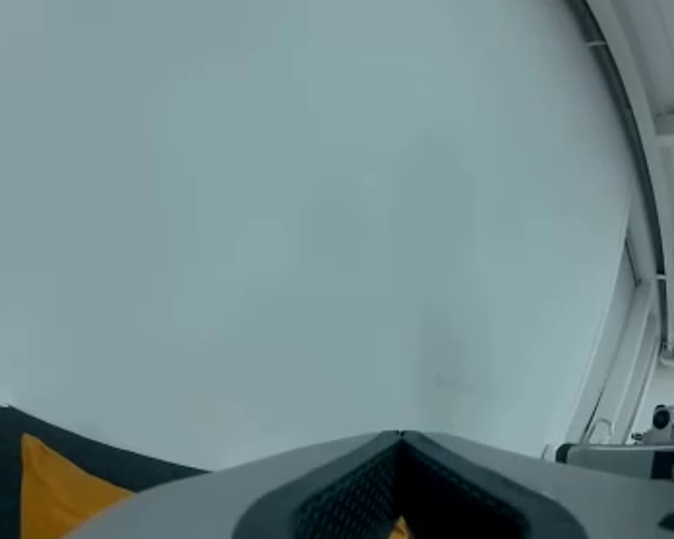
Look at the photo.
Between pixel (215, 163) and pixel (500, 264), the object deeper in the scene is pixel (500, 264).
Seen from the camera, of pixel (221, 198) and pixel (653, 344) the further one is pixel (653, 344).
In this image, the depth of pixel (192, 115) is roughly 15.7 inches.
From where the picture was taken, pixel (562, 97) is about 32.3 inches away.
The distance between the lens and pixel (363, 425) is 21.3 inches.
